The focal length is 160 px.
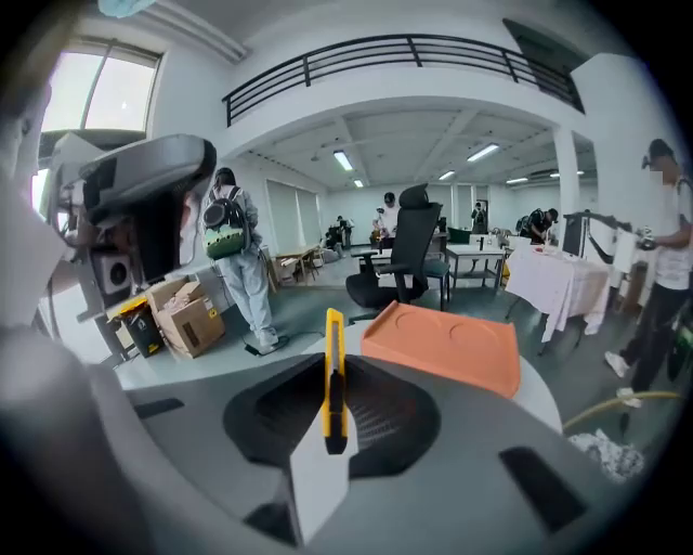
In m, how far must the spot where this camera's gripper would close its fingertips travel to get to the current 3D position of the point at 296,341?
1.59

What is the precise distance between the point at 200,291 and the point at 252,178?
8.288ft

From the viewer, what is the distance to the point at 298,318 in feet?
6.72

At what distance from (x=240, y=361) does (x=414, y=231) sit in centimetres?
179.3

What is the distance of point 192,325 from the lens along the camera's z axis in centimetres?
123.9

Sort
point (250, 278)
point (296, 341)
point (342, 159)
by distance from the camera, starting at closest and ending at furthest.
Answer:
1. point (250, 278)
2. point (296, 341)
3. point (342, 159)

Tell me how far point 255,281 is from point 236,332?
2.892 ft

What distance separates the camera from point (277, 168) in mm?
3399

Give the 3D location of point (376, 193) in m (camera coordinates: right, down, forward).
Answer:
(1.205, -2.899, 5.202)

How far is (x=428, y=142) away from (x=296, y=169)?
3279 millimetres

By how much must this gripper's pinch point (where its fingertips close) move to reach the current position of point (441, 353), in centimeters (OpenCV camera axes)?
(15.4, 5.9, 10.0)

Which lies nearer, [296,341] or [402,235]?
[402,235]

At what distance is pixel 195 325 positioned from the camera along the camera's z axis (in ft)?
4.17

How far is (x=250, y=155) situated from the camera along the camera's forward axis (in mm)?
2550

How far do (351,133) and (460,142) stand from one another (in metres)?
2.36

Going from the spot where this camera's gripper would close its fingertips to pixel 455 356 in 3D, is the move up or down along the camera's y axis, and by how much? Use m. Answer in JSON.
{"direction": "down", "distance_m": 0.060}

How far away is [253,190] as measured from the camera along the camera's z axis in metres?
2.81

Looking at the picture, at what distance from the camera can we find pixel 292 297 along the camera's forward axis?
2716 mm

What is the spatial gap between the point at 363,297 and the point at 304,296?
1.81m

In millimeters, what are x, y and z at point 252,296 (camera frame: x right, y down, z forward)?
(-762, 161, 1308)

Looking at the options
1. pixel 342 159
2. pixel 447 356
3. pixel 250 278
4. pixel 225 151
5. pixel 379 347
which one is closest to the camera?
pixel 447 356

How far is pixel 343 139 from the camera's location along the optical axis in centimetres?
256.4

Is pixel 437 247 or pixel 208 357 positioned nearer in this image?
pixel 208 357

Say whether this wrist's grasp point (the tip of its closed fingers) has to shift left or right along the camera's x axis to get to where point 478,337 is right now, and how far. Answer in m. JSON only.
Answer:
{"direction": "right", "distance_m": 0.230}

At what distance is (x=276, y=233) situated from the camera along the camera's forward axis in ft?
12.35

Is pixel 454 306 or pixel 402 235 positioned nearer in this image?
pixel 402 235

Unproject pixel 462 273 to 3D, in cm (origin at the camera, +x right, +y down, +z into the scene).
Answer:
(159.7, -5.3, 186.1)
